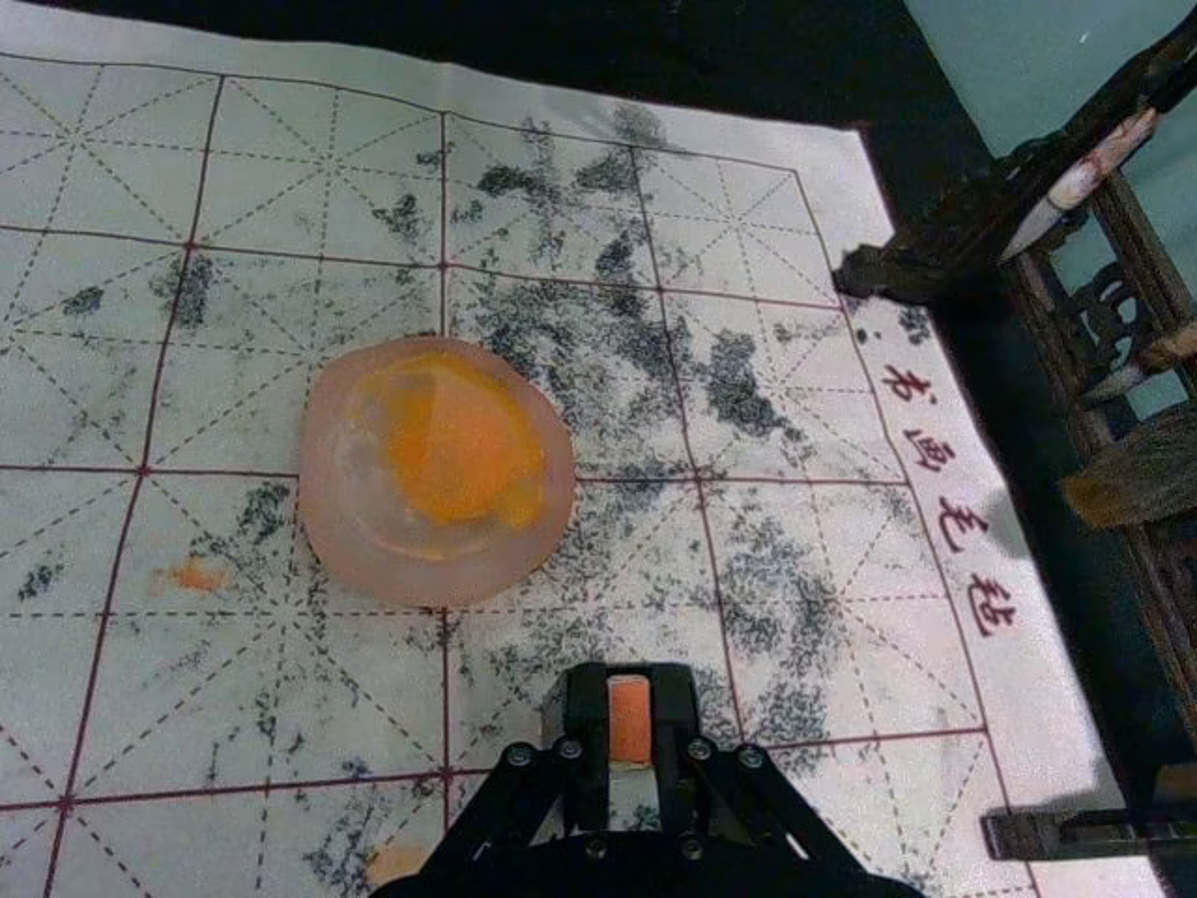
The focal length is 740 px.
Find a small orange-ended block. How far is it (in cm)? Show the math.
Location: (629, 702)
Edges: (628, 675), (631, 767)
Span in the image = √((631 − 628)² + (767 − 675)²) = 92 px
Actual span ≈ 1.9 cm
Depth = focal length × actual span / span in the image = 740 × 1.9 / 92 = 15.3 cm
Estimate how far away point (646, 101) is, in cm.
40.8
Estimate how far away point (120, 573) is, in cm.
22.4
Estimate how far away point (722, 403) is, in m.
0.318
